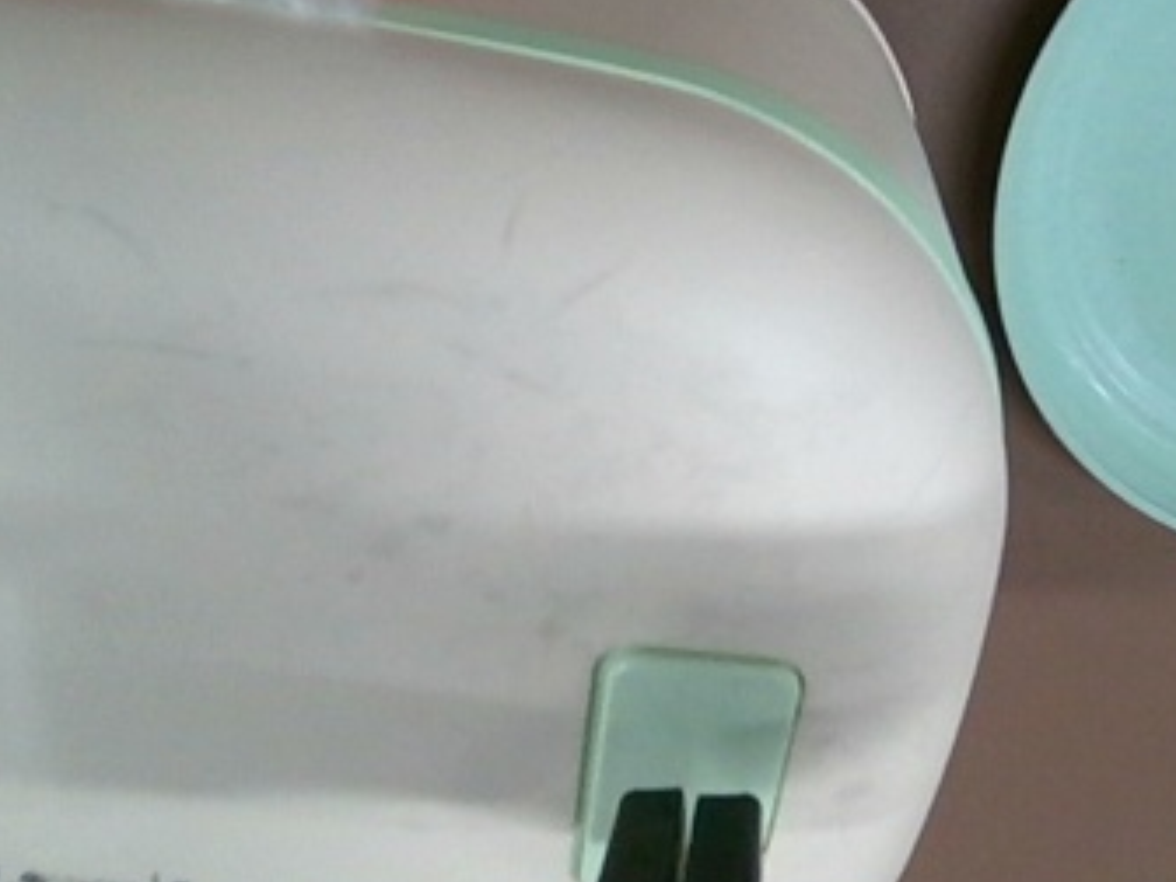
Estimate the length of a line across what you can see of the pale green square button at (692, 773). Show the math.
Physical span ≈ 2.5 cm
Edges: (583, 763), (782, 782)
Span in pixels = √((782 − 583)² + (782 − 763)²) = 200 px
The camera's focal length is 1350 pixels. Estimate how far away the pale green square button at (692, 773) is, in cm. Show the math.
Depth = focal length × physical span / span in pixels = 1350 × 2.5 / 200 = 16.9 cm
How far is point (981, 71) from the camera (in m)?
0.315
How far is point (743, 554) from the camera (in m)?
0.156
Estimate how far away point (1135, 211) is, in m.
0.323
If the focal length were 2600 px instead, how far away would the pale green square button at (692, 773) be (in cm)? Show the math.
Depth = focal length × physical span / span in pixels = 2600 × 2.5 / 200 = 32.5 cm
